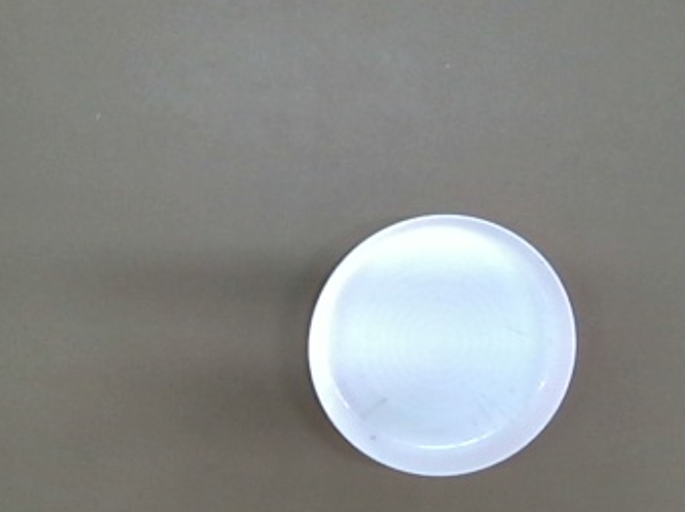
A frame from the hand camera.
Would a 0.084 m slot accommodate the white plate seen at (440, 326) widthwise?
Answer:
no
